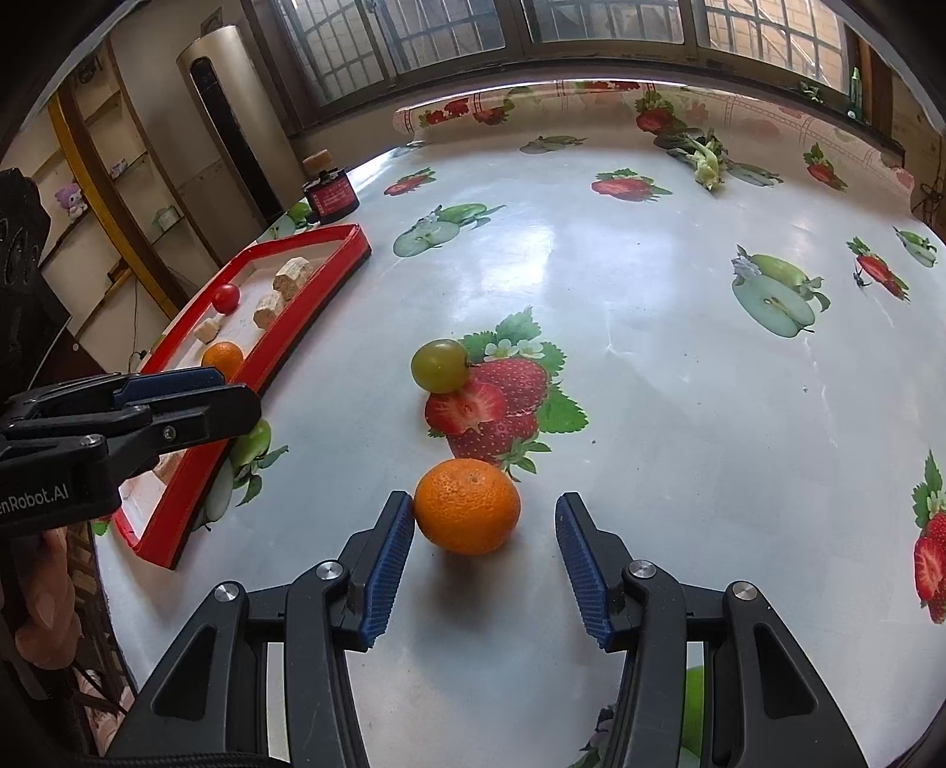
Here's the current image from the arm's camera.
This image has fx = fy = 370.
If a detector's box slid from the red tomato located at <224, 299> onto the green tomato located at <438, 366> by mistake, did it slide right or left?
right
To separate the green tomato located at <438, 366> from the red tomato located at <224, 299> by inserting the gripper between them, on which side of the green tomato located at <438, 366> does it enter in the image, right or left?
left
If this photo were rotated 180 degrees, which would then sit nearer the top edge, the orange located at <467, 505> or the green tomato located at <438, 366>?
the orange
